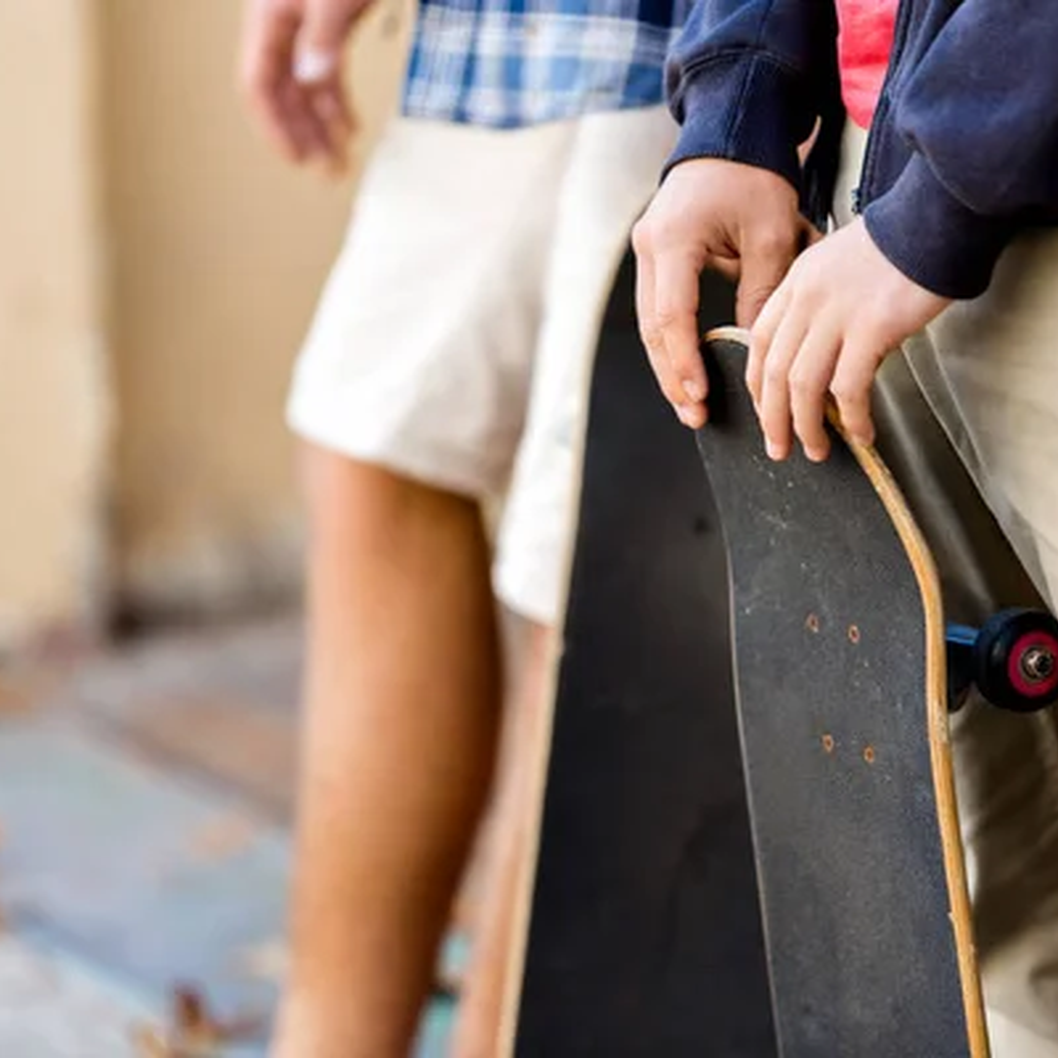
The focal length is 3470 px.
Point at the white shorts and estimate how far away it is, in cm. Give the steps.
Location: (482, 321)
Edges: (503, 601), (519, 130)
Size in pixels = √((519 - 503)² + (601 - 130)²) = 471 px
Real size ≈ 44.0 cm
Depth = focal length · real size / size in pixels = 3470 · 44.0 / 471 = 324.2 cm
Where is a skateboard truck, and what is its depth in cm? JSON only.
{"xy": [1009, 659], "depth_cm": 260.7}
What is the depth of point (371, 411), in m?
3.281
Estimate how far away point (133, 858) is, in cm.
447.4
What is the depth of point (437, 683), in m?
3.394
